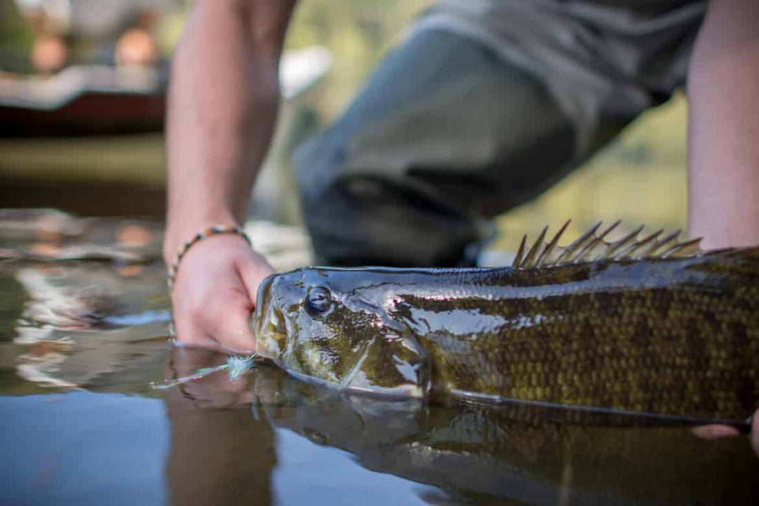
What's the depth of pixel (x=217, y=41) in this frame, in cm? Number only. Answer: 107.6
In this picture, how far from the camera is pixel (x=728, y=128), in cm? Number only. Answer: 92.5
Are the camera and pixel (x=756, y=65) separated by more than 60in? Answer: nope
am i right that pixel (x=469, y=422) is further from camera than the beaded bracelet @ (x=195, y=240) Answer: nope
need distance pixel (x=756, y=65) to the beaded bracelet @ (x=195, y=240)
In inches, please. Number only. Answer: 18.4
